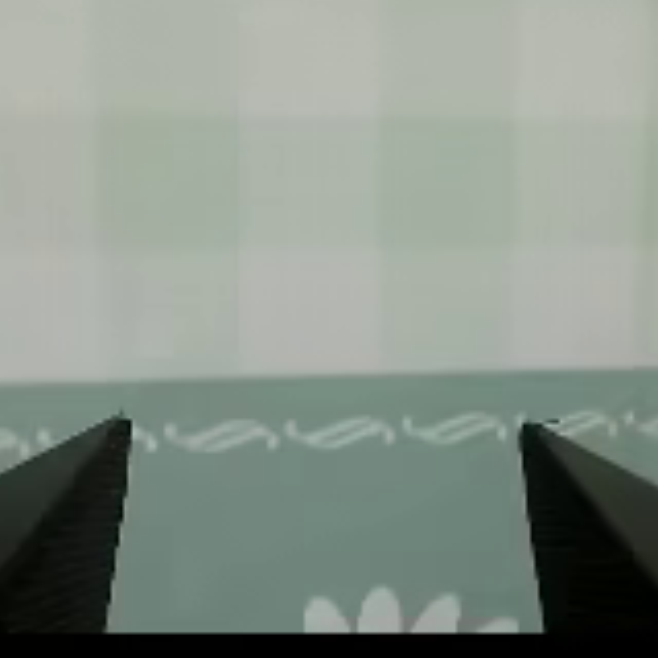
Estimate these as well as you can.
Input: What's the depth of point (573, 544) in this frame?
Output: The depth of point (573, 544) is 10.2 cm.
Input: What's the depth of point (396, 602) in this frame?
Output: The estimated depth of point (396, 602) from the camera is 31.1 cm.
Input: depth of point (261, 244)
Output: Measured from the camera, point (261, 244) is 28.2 cm away.
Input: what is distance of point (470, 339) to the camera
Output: Looking through the camera, point (470, 339) is about 29.6 cm away.
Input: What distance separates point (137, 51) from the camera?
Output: Measured from the camera, point (137, 51) is 26.7 cm away.
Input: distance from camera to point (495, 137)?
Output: Point (495, 137) lies at roughly 28.5 cm from the camera.
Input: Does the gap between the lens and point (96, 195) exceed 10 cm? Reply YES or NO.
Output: YES
